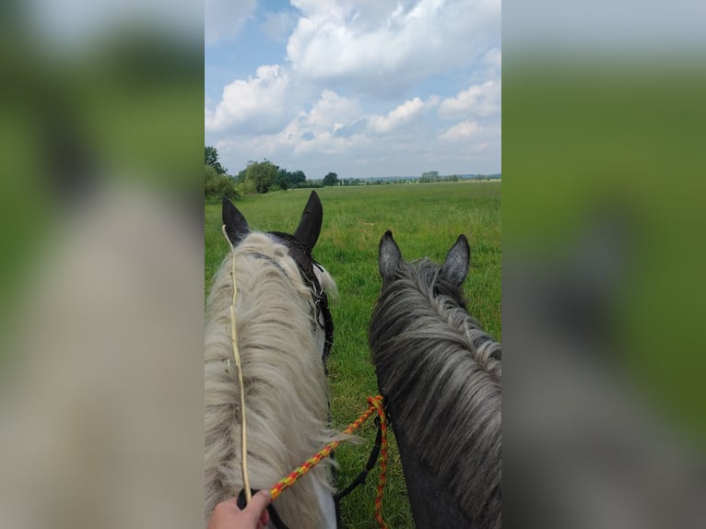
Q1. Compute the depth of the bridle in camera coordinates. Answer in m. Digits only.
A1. 1.73

